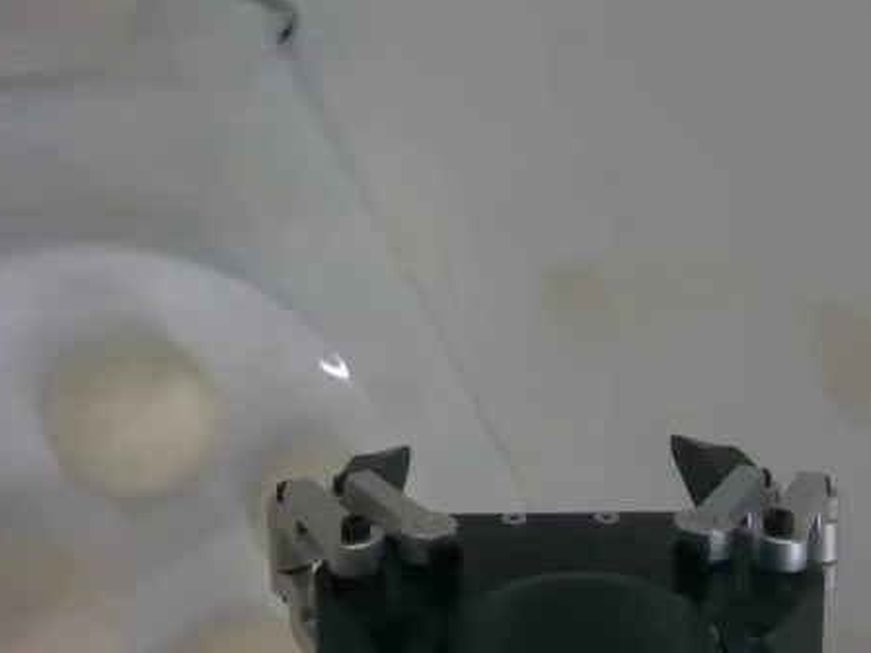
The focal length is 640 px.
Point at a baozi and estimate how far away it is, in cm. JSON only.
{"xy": [131, 414], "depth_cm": 34.3}
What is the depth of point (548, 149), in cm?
57.0
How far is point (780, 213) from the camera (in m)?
0.517
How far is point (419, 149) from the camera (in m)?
0.608
